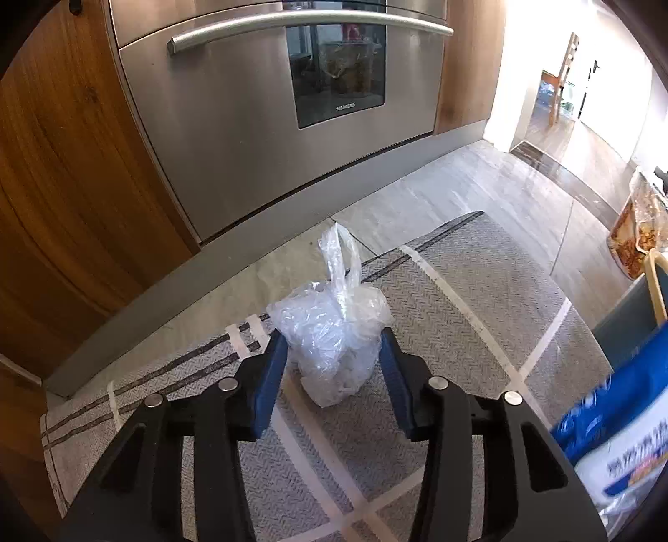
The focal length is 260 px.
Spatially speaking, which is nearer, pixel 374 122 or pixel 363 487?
pixel 363 487

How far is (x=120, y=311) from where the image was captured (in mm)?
312

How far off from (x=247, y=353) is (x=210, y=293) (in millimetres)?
348

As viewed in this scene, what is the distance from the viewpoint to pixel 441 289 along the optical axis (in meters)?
0.155

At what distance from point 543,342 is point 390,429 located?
12.0cm

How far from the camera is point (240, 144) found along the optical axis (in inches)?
11.61

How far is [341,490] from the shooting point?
0.095 metres

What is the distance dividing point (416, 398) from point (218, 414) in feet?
0.198

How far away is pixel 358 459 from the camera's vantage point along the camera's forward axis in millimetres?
105

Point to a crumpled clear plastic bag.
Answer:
(334, 334)

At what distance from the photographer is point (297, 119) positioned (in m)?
0.321

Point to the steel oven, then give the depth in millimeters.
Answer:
(272,125), 304 millimeters

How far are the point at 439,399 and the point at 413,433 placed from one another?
0.013 metres

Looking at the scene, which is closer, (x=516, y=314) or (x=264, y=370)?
(x=264, y=370)

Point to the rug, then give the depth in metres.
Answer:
(480,292), 0.152 metres

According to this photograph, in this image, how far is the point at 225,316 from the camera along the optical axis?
1.359ft

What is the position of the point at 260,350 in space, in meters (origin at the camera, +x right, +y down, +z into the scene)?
(-0.040, 0.045, 0.141)

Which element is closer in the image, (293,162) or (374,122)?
(293,162)

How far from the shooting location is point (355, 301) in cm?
10.7

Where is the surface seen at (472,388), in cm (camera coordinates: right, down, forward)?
(8.1, 6.5, 11.8)
